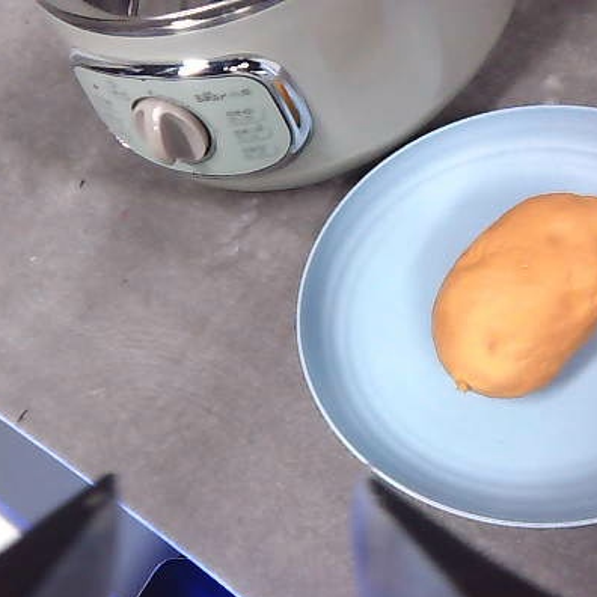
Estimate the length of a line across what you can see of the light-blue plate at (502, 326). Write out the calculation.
Real size ≈ 19.8 cm
Endpoints: (502, 110), (502, 522)
Size in pixels = 522 - 110 = 412 px
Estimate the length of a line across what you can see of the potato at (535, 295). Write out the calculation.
Real size ≈ 5.9 cm
Endpoints: (474, 242), (587, 340)
Size in pixels = sqrt((587 - 474)^2 + (340 - 242)^2) = 150 px
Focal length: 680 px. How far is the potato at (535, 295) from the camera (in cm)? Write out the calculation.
Depth = focal length * real size / size in pixels = 680 * 5.9 / 150 = 26.7 cm
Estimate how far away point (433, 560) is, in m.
0.10
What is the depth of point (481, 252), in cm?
28.1
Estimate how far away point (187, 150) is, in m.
0.33
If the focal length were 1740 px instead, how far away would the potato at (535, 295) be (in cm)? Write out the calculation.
Depth = focal length * real size / size in pixels = 1740 * 5.9 / 150 = 68.4 cm
